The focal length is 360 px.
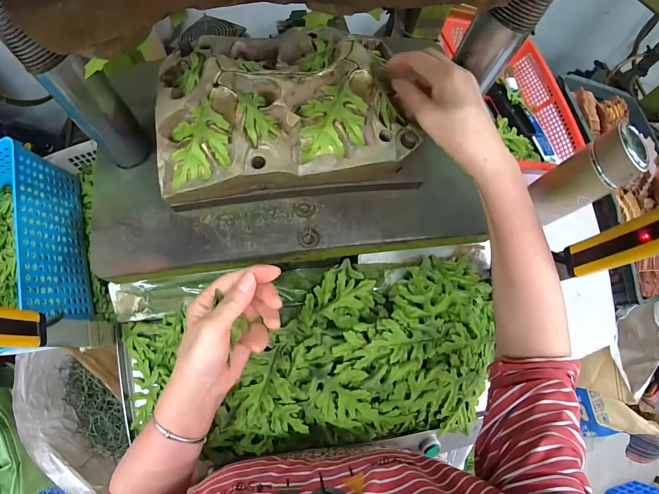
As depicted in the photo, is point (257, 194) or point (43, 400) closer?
point (257, 194)

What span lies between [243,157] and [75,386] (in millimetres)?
752

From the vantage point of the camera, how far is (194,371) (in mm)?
267

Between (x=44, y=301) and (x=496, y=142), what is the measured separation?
59.4cm

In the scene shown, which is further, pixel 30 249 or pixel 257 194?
pixel 30 249

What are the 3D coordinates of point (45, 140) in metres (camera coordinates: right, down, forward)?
(-1.167, -0.500, 1.099)

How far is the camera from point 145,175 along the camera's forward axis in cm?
34.7

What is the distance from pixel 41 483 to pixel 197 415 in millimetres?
868

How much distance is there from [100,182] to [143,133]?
0.247 feet

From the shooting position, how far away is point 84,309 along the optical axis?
510 mm

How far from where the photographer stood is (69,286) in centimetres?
47.5

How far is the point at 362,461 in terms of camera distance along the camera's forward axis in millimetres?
279

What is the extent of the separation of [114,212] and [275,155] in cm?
19.2

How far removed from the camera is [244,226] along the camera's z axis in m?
0.348

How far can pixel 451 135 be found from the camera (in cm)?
26.3

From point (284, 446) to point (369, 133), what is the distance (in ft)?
1.138

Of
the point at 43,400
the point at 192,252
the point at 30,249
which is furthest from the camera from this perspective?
the point at 43,400

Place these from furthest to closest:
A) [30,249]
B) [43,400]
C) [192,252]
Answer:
[43,400] > [30,249] > [192,252]

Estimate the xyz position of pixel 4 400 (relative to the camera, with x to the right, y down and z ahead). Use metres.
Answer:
(-0.760, 0.351, 0.513)

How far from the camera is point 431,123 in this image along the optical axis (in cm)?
27.8

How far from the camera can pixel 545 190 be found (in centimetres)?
44.3

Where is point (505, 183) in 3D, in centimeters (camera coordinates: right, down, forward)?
(14.1, -5.3, 25.5)

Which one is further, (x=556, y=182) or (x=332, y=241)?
(x=556, y=182)
